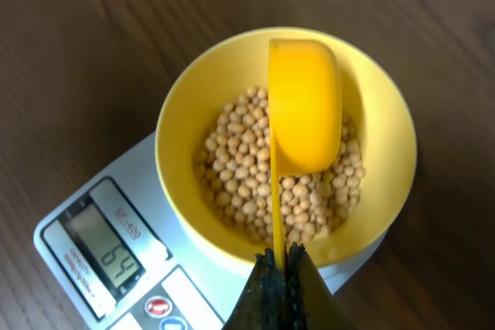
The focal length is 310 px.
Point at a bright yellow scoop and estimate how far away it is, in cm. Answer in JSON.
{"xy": [306, 114], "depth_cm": 12.3}
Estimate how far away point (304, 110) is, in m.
0.122
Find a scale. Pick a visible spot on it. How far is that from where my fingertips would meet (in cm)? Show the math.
Where the fingertips would meet: pixel (273, 282), depth ≈ 9.5 cm
Scale: pixel (149, 291), depth ≈ 17.8 cm
Forward = object depth - fingertip depth = 17.8 - 9.5 = 8.3 cm
Right of the fingertips ≈ -7.2 cm
Down from the fingertips ≈ 3.6 cm
Distance = sqrt(forward^2 + right^2 + down^2) = sqrt(8.3^2 + (-7.2)^2 + 3.6^2) = 11.6 cm
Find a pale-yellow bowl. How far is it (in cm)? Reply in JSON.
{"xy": [227, 69], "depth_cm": 16.4}
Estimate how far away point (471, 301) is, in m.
0.202
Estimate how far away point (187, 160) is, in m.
0.157
